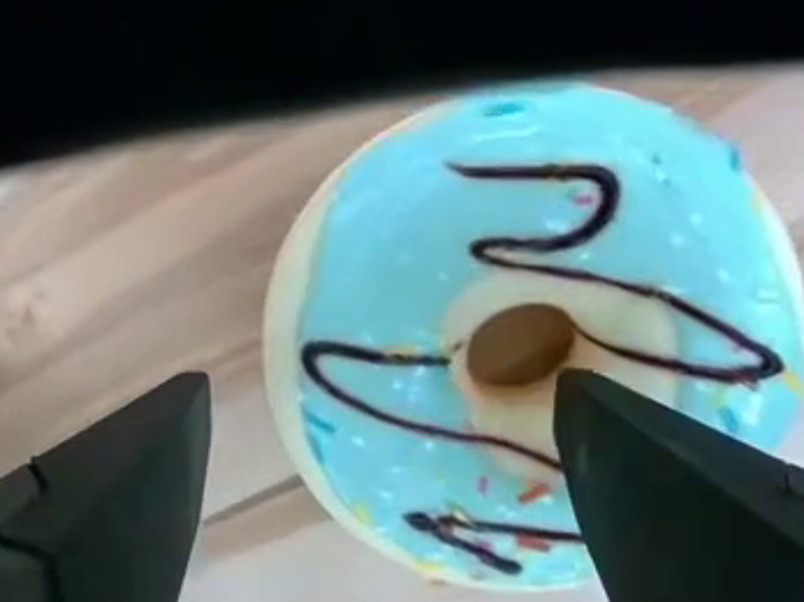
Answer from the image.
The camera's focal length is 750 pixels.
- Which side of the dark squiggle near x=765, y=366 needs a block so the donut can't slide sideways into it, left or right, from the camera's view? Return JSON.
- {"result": "left"}
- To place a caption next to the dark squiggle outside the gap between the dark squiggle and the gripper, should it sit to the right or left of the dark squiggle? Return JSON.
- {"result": "right"}
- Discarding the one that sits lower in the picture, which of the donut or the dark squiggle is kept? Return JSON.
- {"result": "the donut"}
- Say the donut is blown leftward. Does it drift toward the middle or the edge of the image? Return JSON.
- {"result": "the middle"}
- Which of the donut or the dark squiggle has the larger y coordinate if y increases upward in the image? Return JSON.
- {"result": "the donut"}
